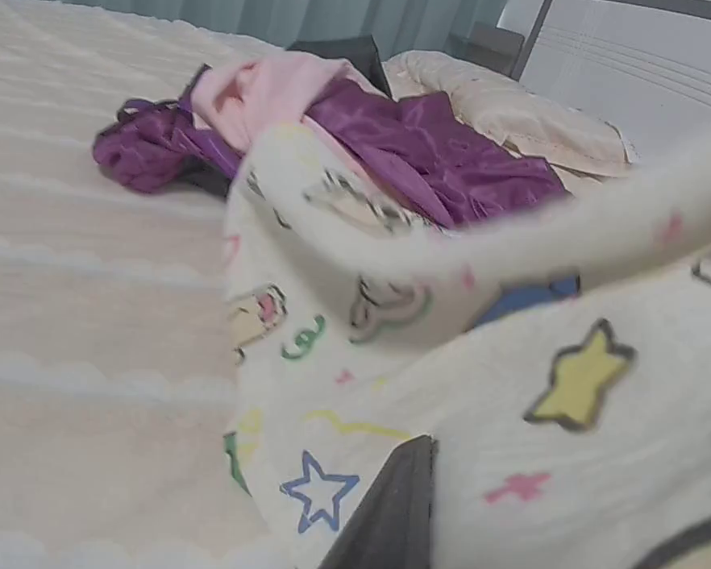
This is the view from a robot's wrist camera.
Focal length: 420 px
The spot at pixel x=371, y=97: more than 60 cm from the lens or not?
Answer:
No
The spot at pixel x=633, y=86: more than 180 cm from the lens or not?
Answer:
No
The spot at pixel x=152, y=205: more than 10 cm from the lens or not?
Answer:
Yes
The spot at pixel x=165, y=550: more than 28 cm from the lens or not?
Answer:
No
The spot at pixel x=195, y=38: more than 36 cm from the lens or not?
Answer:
Yes
